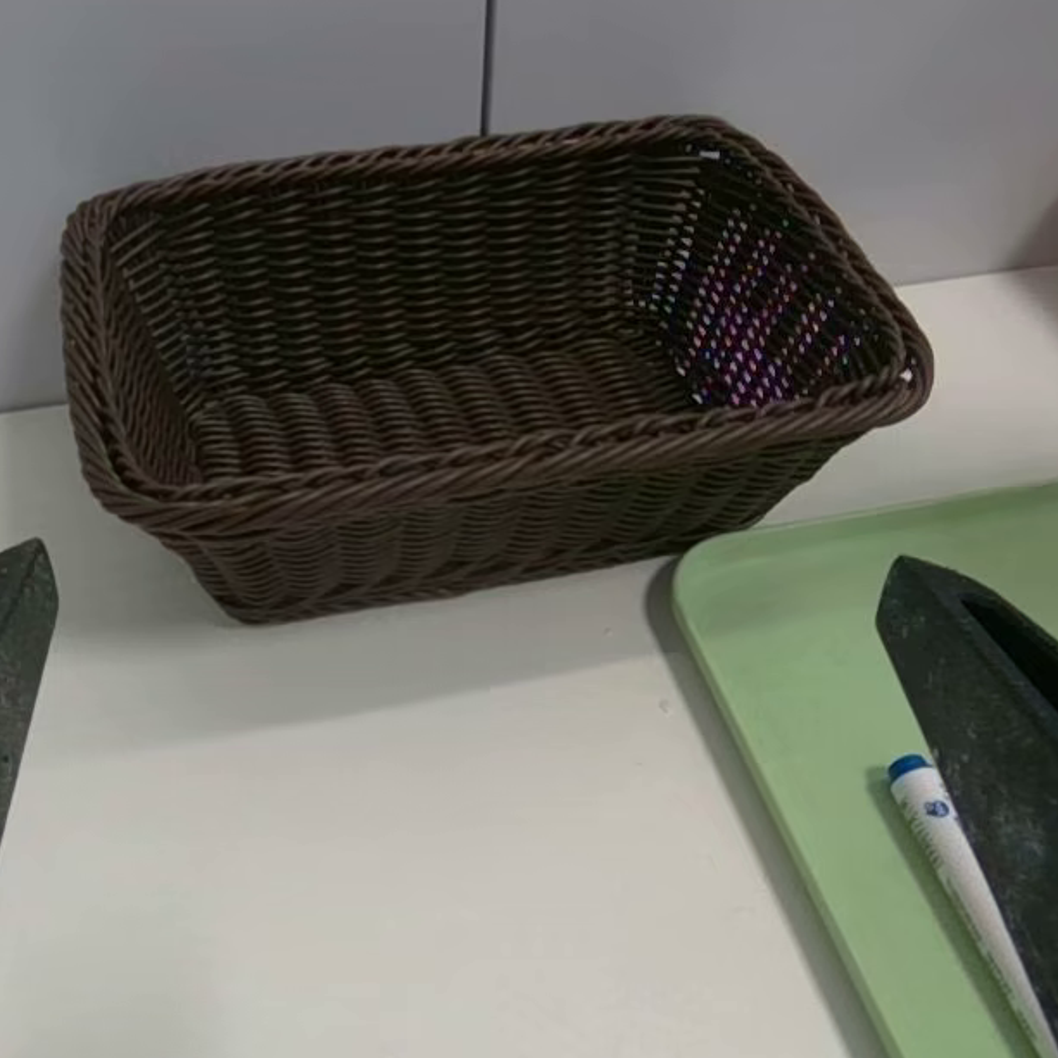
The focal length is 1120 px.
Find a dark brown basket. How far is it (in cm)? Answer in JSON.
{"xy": [475, 363], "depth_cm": 53.1}
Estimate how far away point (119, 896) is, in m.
0.369
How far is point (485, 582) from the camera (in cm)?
44.7
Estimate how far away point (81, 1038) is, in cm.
33.8
